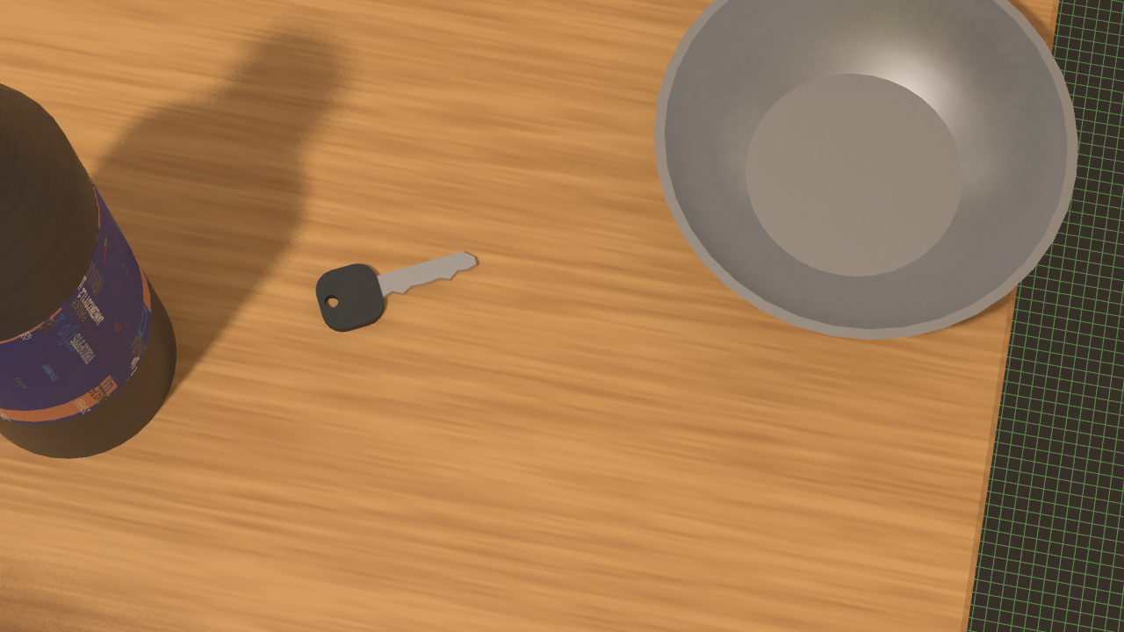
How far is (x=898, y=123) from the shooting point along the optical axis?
691 millimetres

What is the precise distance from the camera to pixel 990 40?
67.8cm

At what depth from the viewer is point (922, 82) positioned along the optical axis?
2.273 ft

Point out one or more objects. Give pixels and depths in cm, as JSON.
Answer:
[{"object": "bowl", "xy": [866, 157], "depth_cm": 68.8}]

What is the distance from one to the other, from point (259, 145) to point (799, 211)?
162 millimetres

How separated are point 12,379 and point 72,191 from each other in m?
0.069

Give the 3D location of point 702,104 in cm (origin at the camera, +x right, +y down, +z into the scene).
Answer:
(4.1, -6.2, 67.8)

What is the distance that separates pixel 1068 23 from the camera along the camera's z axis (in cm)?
162.8

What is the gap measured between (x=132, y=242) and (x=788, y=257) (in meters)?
0.194

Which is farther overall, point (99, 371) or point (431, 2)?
point (431, 2)

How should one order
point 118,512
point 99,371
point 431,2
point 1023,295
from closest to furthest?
point 99,371, point 118,512, point 431,2, point 1023,295

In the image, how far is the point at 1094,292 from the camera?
157.0cm

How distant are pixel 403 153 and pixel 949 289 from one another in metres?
0.166

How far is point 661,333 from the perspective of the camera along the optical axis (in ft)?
2.221

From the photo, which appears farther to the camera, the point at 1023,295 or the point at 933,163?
the point at 1023,295

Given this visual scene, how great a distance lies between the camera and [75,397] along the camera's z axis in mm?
615

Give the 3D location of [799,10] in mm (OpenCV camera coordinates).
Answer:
(70, -90, 686)

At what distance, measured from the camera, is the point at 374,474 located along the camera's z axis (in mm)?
665
